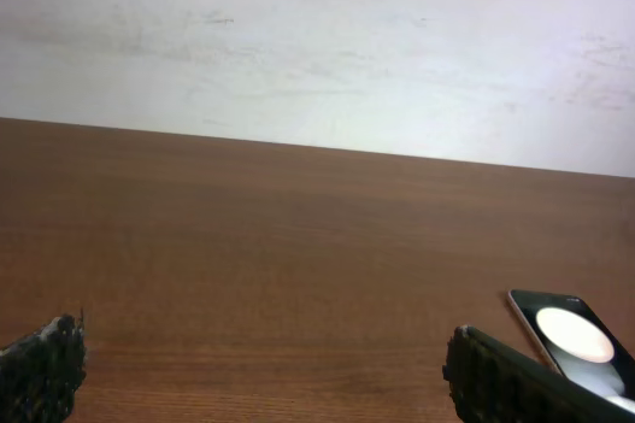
The end effector points straight at the phone after shifting 0.253 m to the right and 0.172 m down.
Along the gripper's pointing direction, the phone lies ahead of the fingertips by 0.160 m.
